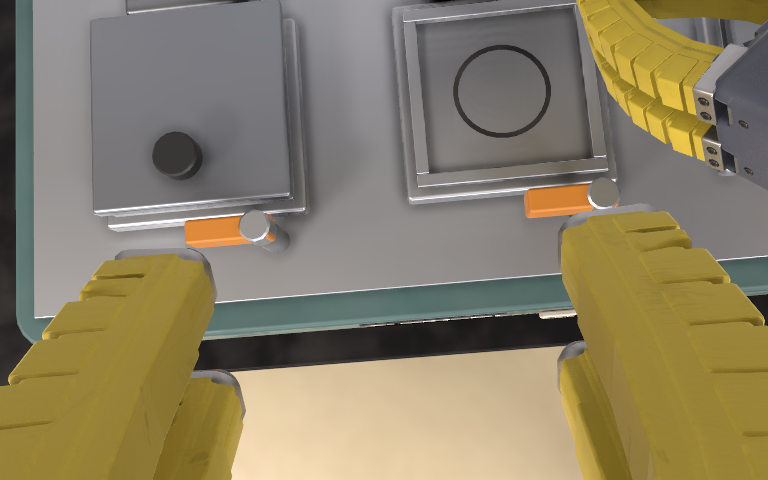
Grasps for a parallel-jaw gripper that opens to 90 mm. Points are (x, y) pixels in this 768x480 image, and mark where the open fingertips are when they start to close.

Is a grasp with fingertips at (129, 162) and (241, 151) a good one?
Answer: Yes

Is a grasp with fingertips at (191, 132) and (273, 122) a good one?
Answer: No

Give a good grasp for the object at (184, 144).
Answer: [[161, 194], [210, 129]]

